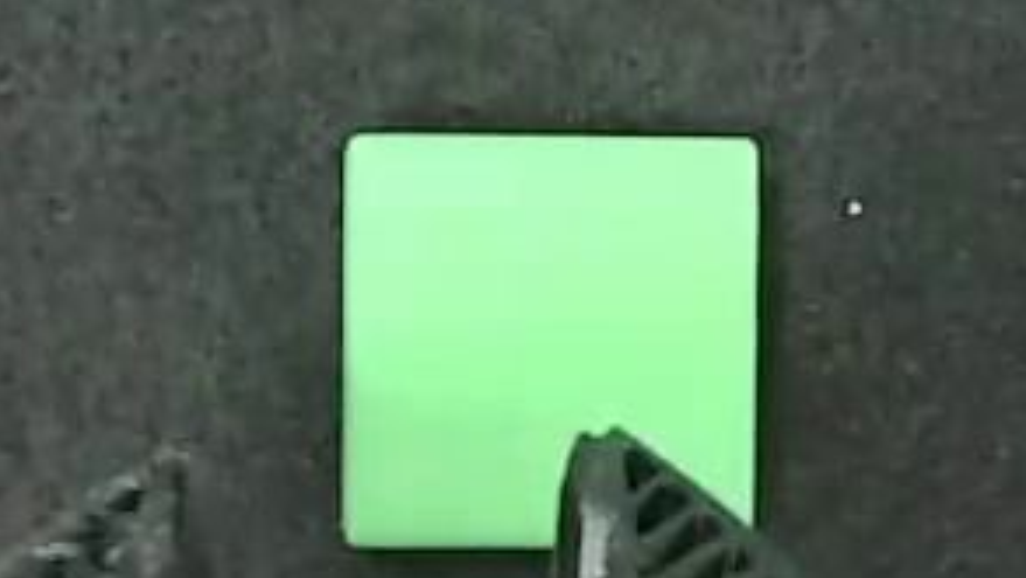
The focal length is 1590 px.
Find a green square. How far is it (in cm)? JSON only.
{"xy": [548, 292], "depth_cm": 13.6}
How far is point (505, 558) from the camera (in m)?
0.144
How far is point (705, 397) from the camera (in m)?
0.137
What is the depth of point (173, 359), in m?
0.144
